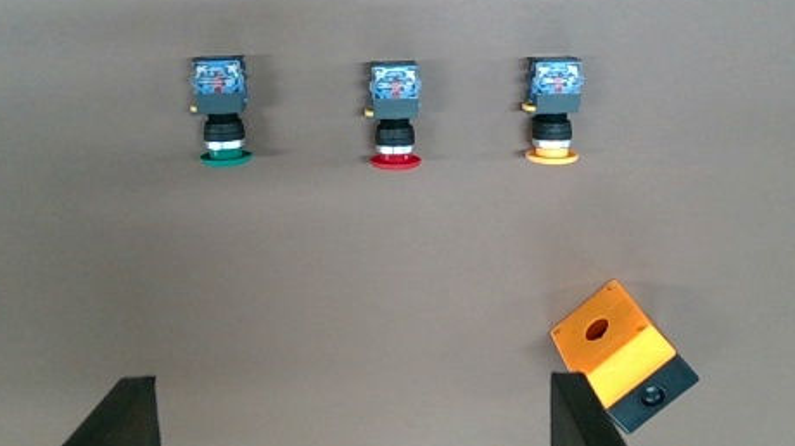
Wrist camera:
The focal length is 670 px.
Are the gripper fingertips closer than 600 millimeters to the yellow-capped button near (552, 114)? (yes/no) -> yes
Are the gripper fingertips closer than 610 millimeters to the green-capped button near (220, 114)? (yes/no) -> yes
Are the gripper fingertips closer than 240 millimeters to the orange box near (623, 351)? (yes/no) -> no
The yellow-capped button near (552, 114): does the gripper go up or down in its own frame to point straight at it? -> up
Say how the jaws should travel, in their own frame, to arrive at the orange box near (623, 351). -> right by 177 millimeters, down by 129 millimeters, forward by 308 millimeters
